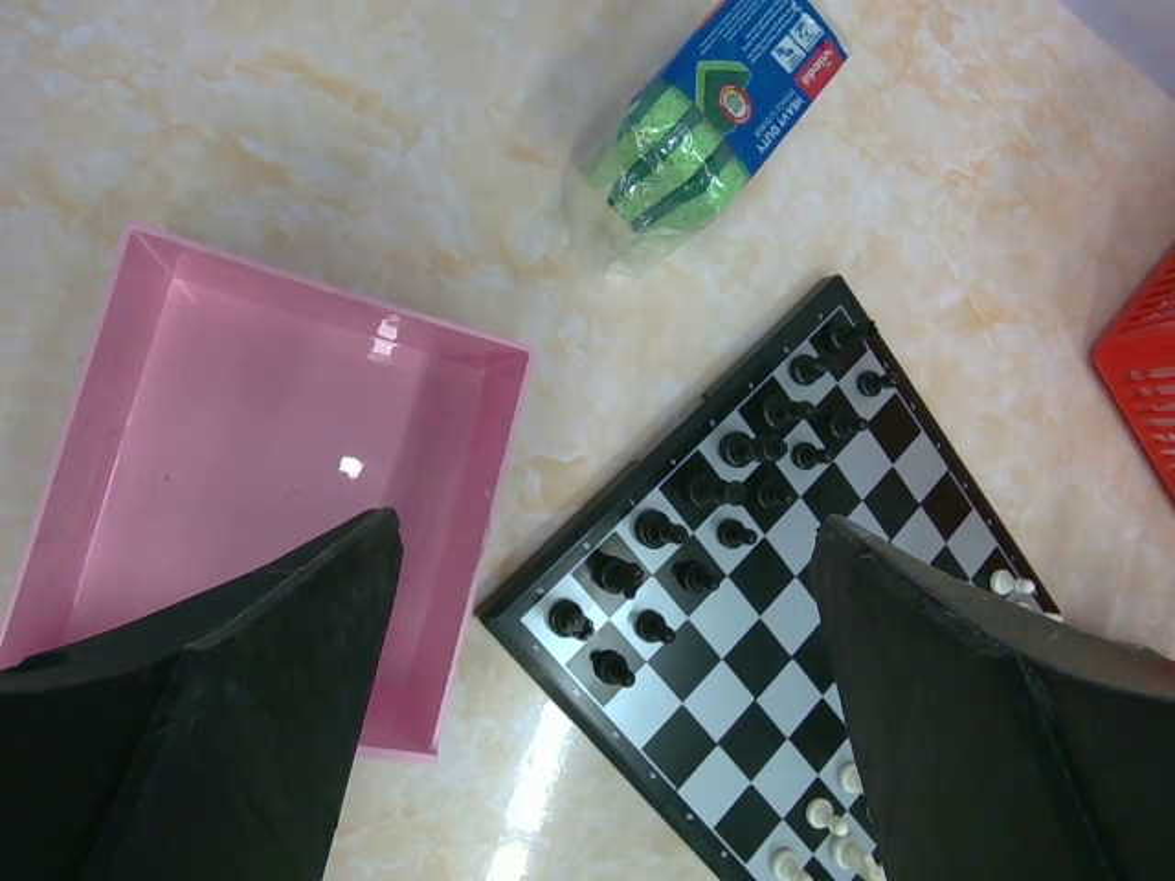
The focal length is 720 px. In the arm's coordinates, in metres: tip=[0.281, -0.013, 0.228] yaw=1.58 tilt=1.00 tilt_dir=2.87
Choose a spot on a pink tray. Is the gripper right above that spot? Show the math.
Pink tray: pixel (259, 404)
Where the gripper would land: (436, 512)
Offset right in the image ≈ -0.078 m
Offset up in the image ≈ 0.048 m
Image right, in the arm's axes = (cos(yaw), sin(yaw)) = (cos(1.58), sin(1.58)) = (-0.009, 1.000)
Image up, in the arm's axes = (-sin(yaw), cos(yaw)) = (-1.000, -0.009)
Move = offset right × image right + offset up × image up = -0.078 × (-0.009, 1.000) + 0.048 × (-1.000, -0.009) = (-0.047, -0.078) m
New position = tip + move = (0.281, -0.013) + (-0.047, -0.078) = (0.234, -0.091) m
Distance to move = √((-0.047)² + (-0.078)²) = 0.091 m
Lined up (within 0.02 m)? 0.091 ≥ 0.02, so no
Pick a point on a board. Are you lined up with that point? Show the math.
Board: pixel (727, 735)
Where the gripper would land: (436, 512)
Offset right in the image ≈ 0.154 m
Offset up in the image ≈ -0.121 m
Image right, in the arm's axes = (cos(yaw), sin(yaw)) = (cos(1.58), sin(1.58)) = (-0.009, 1.000)
Image up, in the arm's axes = (-sin(yaw), cos(yaw)) = (-1.000, -0.009)
Move = offset right × image right + offset up × image up = 0.154 × (-0.009, 1.000) + (-0.121) × (-1.000, -0.009) = (0.120, 0.155) m
New position = tip + move = (0.281, -0.013) + (0.120, 0.155) = (0.401, 0.142) m
Distance to move = √(0.120² + 0.155²) = 0.196 m
Lined up (within 0.02 m)? 0.196 ≥ 0.02, so no
